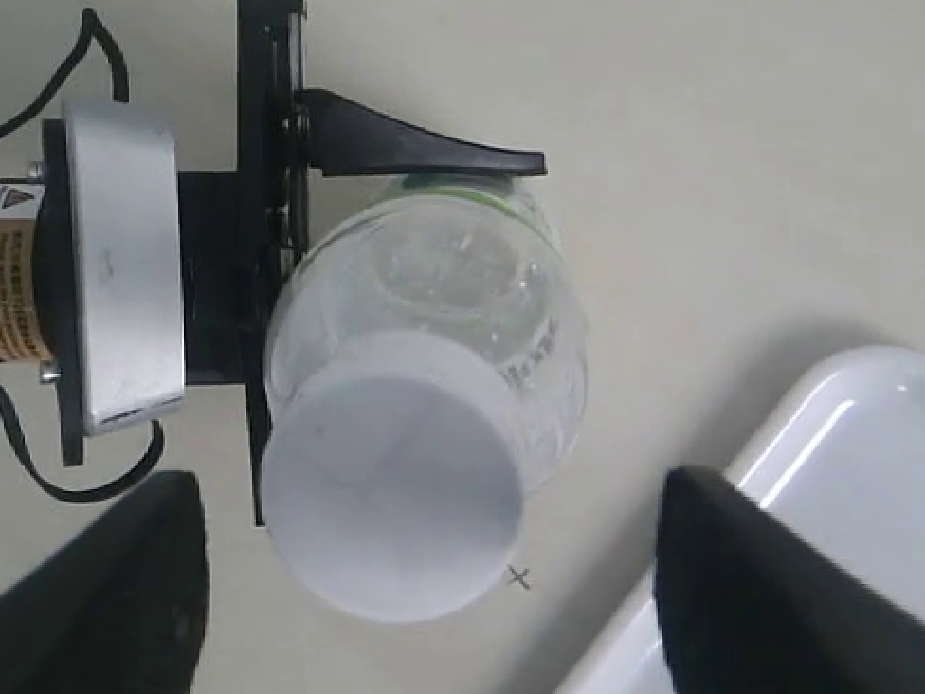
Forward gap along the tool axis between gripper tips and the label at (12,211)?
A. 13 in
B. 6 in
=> B.
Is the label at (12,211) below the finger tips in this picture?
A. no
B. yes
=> A.
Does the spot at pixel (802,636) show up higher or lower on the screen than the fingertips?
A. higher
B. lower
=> B.
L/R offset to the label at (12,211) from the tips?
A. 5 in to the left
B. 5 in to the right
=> A.
